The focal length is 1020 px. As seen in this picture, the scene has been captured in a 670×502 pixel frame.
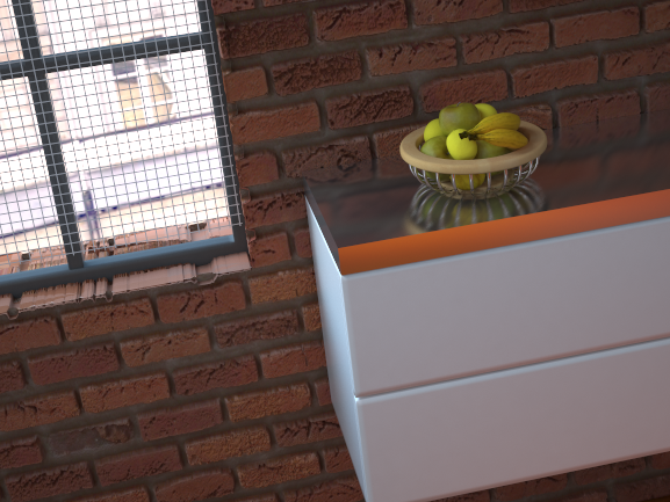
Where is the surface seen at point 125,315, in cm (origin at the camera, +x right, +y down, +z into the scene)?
(-38, 12, 186)

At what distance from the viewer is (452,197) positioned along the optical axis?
162cm

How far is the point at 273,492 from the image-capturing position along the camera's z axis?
2084 millimetres

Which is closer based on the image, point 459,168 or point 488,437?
point 459,168

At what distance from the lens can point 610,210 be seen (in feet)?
5.12

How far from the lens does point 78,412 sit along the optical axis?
1.92 meters

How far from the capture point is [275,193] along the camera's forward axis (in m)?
1.82

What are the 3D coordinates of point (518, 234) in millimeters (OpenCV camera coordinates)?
(274, -26, 1547)

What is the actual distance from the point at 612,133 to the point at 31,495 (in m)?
1.26

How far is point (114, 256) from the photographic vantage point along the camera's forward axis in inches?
75.6

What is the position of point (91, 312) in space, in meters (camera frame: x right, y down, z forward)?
(-0.44, 0.11, 1.84)

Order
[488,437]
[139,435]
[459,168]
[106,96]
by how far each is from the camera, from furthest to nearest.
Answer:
1. [106,96]
2. [139,435]
3. [488,437]
4. [459,168]

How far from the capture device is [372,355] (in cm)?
159

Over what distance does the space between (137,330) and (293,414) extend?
0.35 m

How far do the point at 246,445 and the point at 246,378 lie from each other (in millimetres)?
148

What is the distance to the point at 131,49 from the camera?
5.72 feet

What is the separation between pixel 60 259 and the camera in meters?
2.00

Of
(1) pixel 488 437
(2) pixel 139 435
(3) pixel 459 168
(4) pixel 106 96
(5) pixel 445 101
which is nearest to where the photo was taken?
(3) pixel 459 168

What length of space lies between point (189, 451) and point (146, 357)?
8.7 inches

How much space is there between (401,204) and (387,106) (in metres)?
0.25

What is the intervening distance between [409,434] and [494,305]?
0.25 metres

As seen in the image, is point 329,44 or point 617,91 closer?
point 329,44

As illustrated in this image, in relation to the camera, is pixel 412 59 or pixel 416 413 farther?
pixel 412 59
